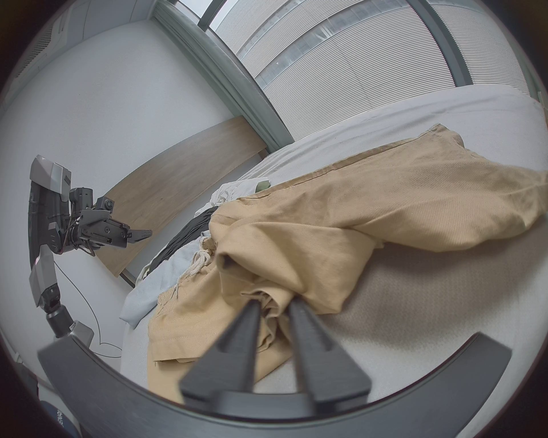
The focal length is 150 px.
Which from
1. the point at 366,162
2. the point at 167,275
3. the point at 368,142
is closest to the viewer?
the point at 366,162

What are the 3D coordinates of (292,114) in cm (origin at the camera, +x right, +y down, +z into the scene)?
(16.2, -88.7, 107.3)

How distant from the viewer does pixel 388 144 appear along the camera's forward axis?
179 millimetres

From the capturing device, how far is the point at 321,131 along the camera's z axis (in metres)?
0.815

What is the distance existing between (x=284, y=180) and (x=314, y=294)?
34.1 centimetres

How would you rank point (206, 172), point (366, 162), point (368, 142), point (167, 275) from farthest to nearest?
1. point (206, 172)
2. point (167, 275)
3. point (368, 142)
4. point (366, 162)

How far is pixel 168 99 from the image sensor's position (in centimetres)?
79.0

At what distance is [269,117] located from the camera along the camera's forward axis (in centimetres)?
107.2

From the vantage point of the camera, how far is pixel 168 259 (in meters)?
0.367

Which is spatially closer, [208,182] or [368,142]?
[368,142]

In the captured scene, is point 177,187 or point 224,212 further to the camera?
point 177,187

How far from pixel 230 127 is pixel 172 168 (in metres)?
0.605

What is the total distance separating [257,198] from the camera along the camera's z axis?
35.6 centimetres

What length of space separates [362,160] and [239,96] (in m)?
1.313

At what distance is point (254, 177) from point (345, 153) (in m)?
0.507

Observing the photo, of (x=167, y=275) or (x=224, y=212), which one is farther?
(x=167, y=275)

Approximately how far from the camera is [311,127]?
106.3cm

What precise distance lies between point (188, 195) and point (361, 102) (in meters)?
1.303

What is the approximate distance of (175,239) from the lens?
440 mm

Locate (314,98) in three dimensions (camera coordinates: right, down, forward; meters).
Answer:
(0.313, -0.918, 0.889)

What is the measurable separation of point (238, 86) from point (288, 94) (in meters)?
0.413

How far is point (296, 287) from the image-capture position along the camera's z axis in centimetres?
8.0

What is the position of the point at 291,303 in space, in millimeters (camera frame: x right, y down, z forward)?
(11, 48, 78)
